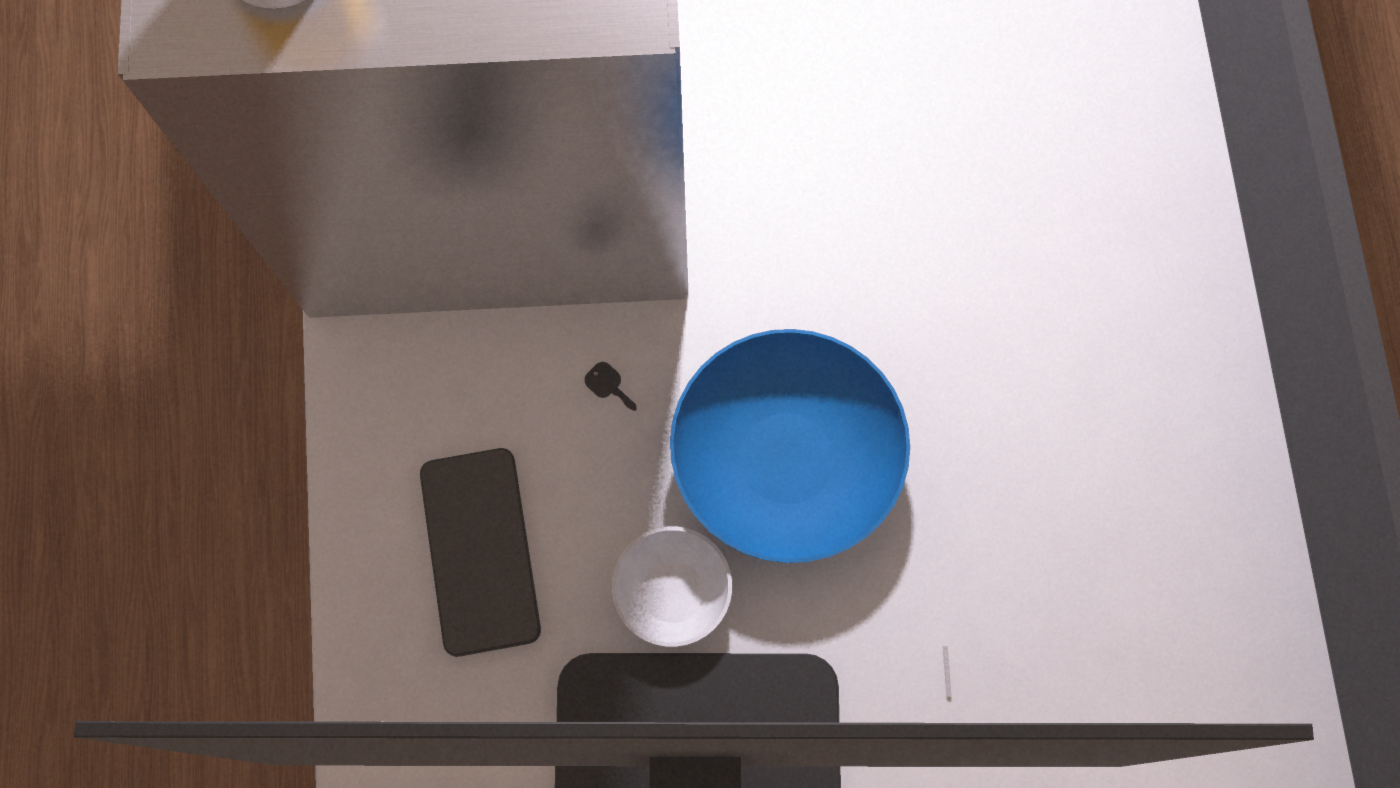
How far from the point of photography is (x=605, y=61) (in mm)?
900

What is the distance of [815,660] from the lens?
1.22 meters

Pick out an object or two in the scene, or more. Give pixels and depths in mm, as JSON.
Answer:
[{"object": "bowl", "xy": [790, 445], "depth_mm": 1275}]

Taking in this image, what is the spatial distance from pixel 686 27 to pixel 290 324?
79.4 cm

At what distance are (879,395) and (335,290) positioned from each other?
444 mm

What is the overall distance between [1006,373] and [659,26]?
1.709 ft

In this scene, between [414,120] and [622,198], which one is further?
[622,198]

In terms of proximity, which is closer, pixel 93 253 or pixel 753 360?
pixel 753 360

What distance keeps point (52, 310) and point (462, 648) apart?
39.63 inches

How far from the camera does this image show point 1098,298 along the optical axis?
4.305 ft

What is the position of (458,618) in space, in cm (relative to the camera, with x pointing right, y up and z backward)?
(-19.1, -17.7, -123.5)

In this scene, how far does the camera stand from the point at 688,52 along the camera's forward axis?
1.38 m

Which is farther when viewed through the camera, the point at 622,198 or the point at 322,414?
the point at 322,414

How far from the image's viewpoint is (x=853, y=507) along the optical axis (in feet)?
4.10

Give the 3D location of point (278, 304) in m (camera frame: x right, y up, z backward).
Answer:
(-0.528, 0.112, -1.958)

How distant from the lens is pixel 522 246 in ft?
3.86

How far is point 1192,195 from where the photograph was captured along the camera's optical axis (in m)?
1.34

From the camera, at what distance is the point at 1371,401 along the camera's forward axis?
1.12m
